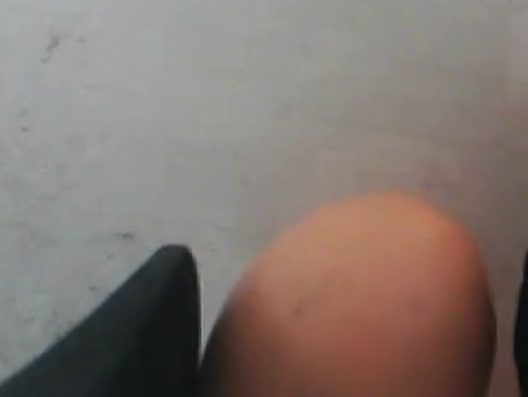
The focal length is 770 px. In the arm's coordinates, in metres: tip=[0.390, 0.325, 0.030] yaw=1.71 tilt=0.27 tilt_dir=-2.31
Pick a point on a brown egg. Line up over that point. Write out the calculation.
Brown egg: pixel (347, 361)
Where the gripper would land: (361, 301)
Offset right in the picture ≈ 0.001 m
Offset up in the picture ≈ 0.001 m
Picture right, in the arm's axes = (cos(yaw), sin(yaw)) = (cos(1.71), sin(1.71)) = (-0.139, 0.990)
Picture up, in the arm's axes = (-sin(yaw), cos(yaw)) = (-0.990, -0.139)
Move = offset right × picture right + offset up × picture up = 0.001 × (-0.139, 0.990) + 0.001 × (-0.990, -0.139) = (-0.001, 0.001) m
Target = tip + move = (0.390, 0.325) + (-0.001, 0.001) = (0.389, 0.326) m
Distance to move = √((-0.001)² + 0.001²) = 0.001 m
Lined up before the move (within 0.02 m)? 0.001 < 0.02, so yes
